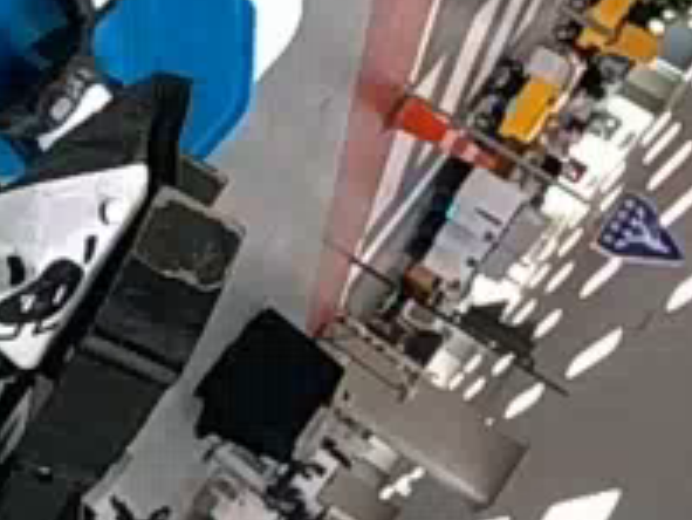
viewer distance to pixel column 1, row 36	41.3 centimeters
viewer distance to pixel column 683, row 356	541.3 centimeters
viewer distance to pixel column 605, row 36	920.7 centimeters
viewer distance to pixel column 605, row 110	919.2 centimeters
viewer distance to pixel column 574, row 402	676.6 centimeters
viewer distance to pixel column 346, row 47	351.1 centimeters
